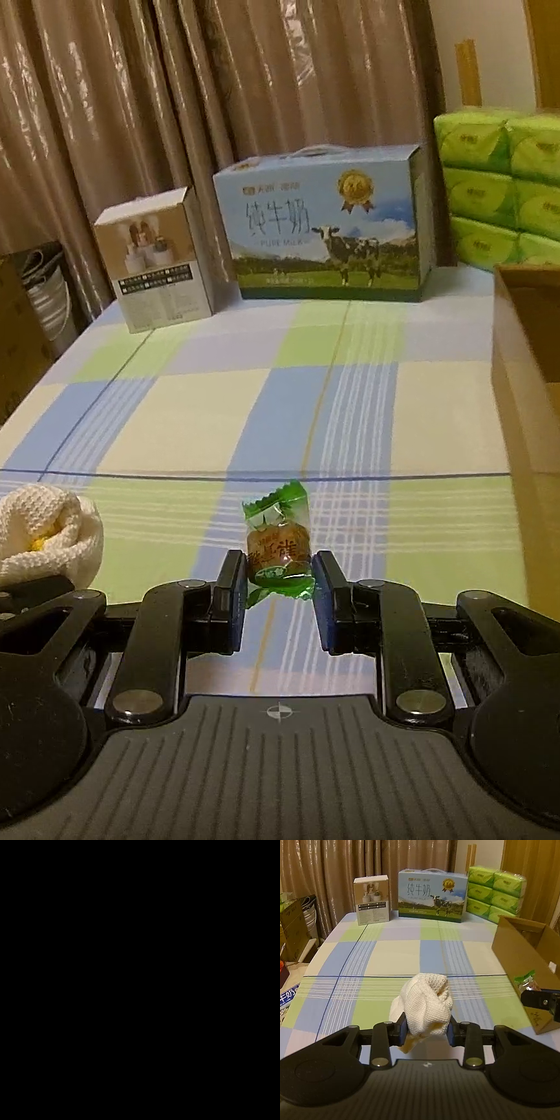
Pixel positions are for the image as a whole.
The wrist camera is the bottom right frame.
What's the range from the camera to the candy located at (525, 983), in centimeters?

16.5

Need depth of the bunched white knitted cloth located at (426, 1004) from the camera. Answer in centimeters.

13.3

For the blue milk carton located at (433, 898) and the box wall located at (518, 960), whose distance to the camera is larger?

blue milk carton

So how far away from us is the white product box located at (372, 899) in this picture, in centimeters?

54.8

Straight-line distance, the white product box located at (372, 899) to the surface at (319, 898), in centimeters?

115.8

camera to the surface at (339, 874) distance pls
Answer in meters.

1.157

